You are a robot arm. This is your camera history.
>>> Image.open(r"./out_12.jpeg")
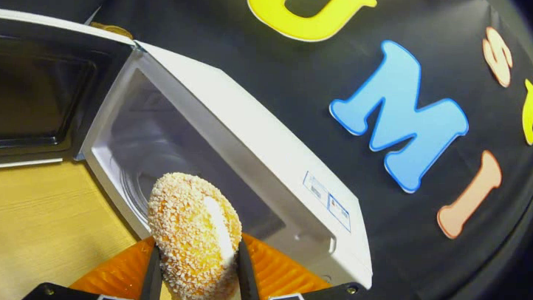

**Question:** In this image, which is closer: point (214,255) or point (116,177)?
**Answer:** point (214,255)

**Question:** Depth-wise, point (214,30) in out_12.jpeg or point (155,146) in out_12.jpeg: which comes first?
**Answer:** point (155,146) in out_12.jpeg

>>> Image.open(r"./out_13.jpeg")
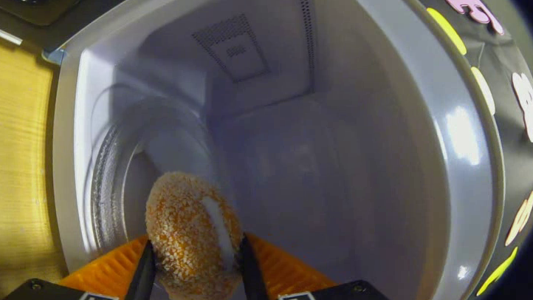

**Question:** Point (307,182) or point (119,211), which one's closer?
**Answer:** point (119,211)

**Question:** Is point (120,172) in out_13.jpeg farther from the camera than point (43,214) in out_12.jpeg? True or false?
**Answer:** false

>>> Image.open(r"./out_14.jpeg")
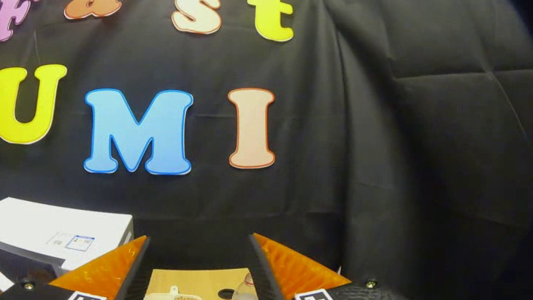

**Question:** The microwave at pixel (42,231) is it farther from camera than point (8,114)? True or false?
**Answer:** false

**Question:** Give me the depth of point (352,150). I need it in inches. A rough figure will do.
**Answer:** roughly 30 in

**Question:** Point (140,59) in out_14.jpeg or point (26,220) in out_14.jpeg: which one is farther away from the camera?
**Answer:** point (140,59) in out_14.jpeg

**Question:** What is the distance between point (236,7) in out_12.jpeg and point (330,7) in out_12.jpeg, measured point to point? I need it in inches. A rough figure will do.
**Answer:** roughly 10 in

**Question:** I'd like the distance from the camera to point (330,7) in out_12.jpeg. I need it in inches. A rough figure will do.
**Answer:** roughly 20 in

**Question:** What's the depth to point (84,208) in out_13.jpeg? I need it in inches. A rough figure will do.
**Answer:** roughly 4 in

